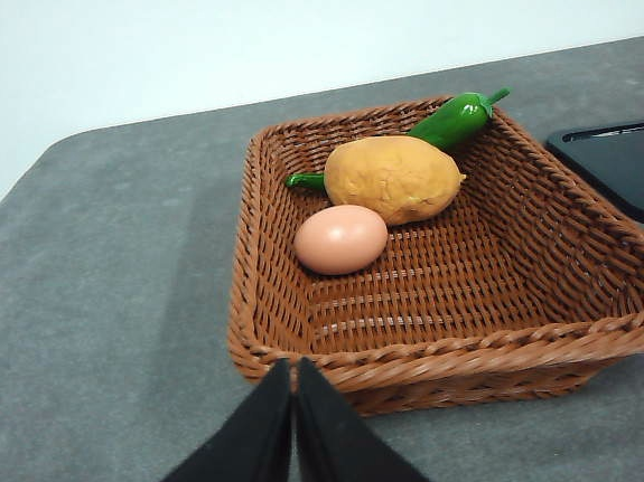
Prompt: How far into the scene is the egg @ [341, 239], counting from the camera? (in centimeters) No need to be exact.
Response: The egg @ [341, 239] sits about 31 cm away.

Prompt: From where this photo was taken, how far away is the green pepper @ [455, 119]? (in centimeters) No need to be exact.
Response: It's roughly 38 cm from the lens.

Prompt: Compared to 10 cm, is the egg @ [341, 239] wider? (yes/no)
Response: no

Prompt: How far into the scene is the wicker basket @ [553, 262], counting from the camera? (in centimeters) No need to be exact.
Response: Somewhere near 28 cm.

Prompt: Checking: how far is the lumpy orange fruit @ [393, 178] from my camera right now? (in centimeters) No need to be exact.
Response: That's 33 cm.

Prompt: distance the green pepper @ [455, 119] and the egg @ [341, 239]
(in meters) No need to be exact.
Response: Straight line: 0.15 m.

